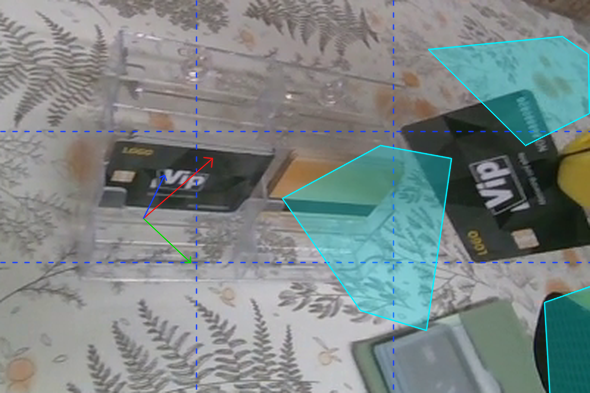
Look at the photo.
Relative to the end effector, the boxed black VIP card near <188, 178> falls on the left.
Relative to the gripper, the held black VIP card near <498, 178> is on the right.
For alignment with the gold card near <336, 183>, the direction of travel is right.
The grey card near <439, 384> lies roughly 33.4 centimeters from the fingertips.
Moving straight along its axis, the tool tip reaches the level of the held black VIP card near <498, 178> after 13.0 centimeters.
